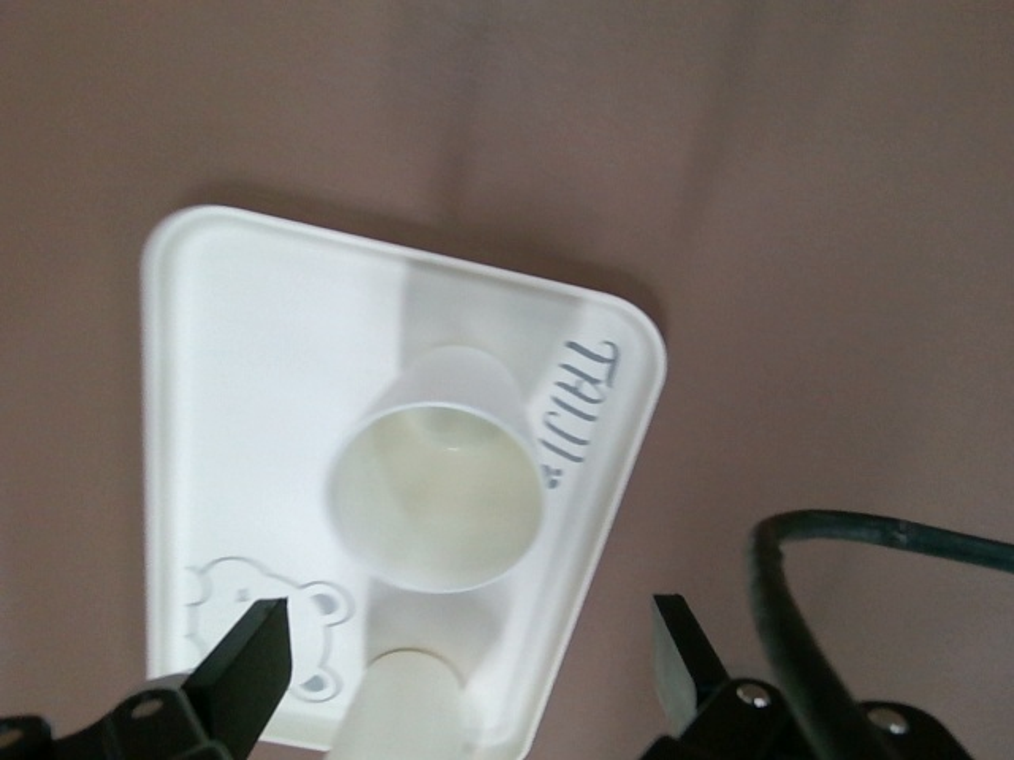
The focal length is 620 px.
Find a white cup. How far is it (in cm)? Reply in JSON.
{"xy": [406, 711], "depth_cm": 32.0}
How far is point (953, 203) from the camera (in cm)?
24.6
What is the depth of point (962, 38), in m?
0.222
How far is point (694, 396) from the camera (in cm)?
28.3
